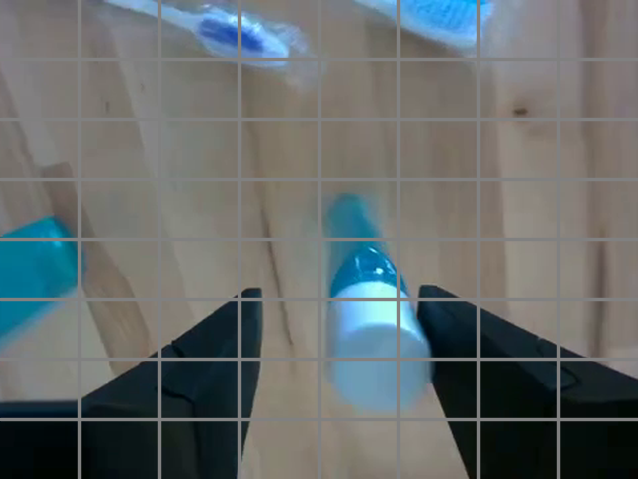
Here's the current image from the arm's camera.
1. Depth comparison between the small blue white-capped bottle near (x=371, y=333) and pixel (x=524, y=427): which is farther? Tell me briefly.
My answer is the small blue white-capped bottle near (x=371, y=333).
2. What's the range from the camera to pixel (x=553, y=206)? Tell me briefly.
Roughly 17.6 centimeters from the viewpoint.
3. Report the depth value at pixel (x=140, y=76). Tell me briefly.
Depth: 16.0 centimeters.
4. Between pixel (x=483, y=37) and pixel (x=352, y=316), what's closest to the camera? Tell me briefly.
Pixel (x=352, y=316) is nearer the lens.
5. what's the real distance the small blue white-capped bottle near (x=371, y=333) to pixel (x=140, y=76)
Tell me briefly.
I get 13.2 centimeters.
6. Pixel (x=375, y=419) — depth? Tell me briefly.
20.7 centimeters.
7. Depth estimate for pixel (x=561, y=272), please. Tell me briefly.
18.4 centimeters, roughly.
